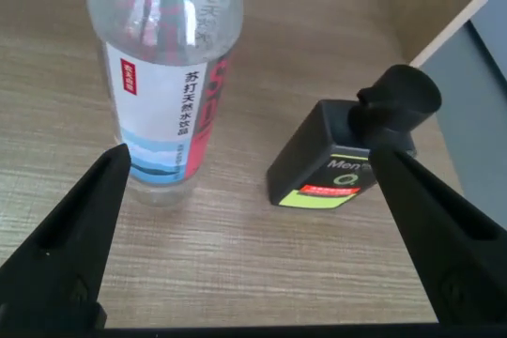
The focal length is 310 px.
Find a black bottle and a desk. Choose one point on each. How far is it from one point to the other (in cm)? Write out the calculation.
Black bottle: at (324, 161), depth ~ 17.8 cm
Desk: at (0, 178), depth ~ 20.6 cm
Offset across the image ~ 21.0 cm
Depth offset = 20.6 - 17.8 = 2.8 cm
Straight-line distance = sqrt(offset across the image**2 + depth offset**2) = sqrt(21.0**2 + 2.8**2) = 21.2 cm
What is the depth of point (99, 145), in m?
0.231
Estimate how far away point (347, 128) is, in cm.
17.2
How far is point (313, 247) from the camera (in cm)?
23.6
